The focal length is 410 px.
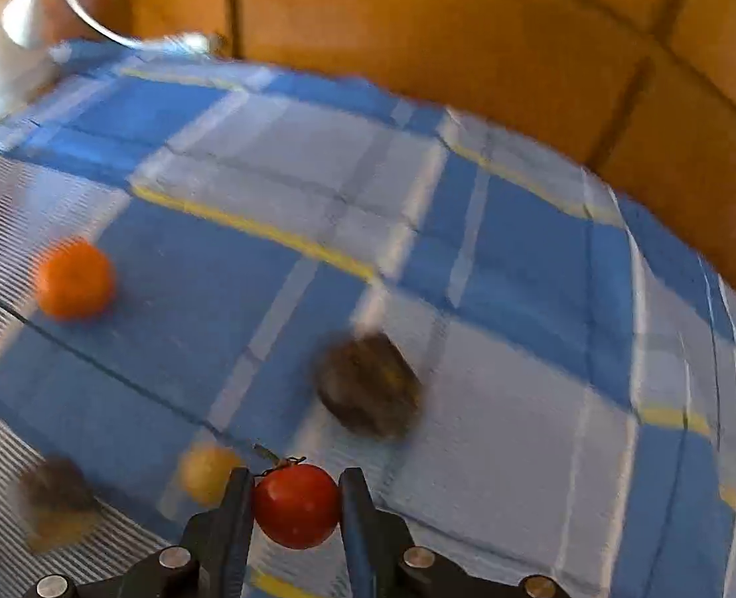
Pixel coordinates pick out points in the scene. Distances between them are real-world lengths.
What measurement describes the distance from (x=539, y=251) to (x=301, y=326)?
0.556 ft

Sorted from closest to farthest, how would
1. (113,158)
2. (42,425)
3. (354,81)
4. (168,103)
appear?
(42,425) → (113,158) → (168,103) → (354,81)

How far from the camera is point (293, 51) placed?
1.194 ft

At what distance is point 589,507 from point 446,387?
0.100 m

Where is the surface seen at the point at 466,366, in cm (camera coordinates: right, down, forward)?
(4.9, 3.2, 19.6)

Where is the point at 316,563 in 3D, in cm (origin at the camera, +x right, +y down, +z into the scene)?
(-1.6, 9.9, 13.0)

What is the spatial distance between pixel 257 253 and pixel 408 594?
181 mm

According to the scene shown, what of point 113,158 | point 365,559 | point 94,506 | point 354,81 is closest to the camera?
point 365,559

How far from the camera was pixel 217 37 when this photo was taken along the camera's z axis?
13.92 inches

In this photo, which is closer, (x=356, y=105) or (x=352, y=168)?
(x=352, y=168)

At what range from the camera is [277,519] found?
94 mm

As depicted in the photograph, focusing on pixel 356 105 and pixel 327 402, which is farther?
pixel 356 105

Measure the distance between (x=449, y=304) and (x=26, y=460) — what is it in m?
0.224

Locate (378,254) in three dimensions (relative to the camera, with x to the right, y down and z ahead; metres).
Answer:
(0.006, -0.025, 0.225)

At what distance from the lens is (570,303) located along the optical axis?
0.780 feet

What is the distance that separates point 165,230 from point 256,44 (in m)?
0.282

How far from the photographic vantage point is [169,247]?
204 mm

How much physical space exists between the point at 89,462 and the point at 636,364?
30.5 cm

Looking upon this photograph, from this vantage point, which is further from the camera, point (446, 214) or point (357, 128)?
point (357, 128)

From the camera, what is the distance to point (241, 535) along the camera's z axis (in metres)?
0.080

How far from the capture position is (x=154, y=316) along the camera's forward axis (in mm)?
179

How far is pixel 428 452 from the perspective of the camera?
0.168 metres

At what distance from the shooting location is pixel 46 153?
0.236m
